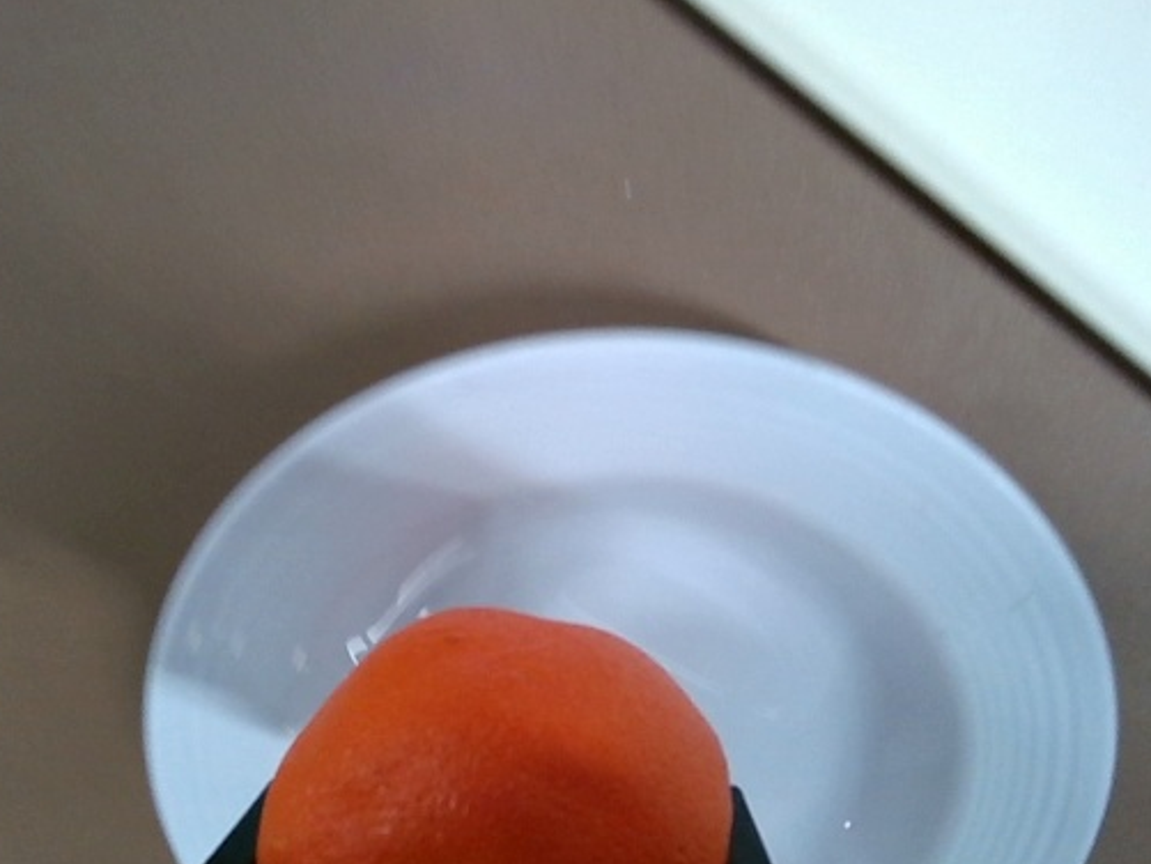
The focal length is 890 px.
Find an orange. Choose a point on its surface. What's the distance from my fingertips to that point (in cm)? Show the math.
Where the fingertips would meet: pixel (504, 852), depth ~ 16.4 cm
Orange: pixel (497, 830), depth ~ 11.4 cm
Forward = object depth - fingertip depth = 11.4 - 16.4 = -5.0 cm
Right of the fingertips ~ 0.2 cm
Down from the fingertips ~ -2.2 cm
Distance = sqrt(forward**2 + right**2 + down**2) = sqrt((-5.0)**2 + 0.2**2 + (-2.2)**2) = 5.5 cm
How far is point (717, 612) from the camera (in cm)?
20.8
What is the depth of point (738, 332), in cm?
19.1
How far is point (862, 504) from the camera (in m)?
0.187
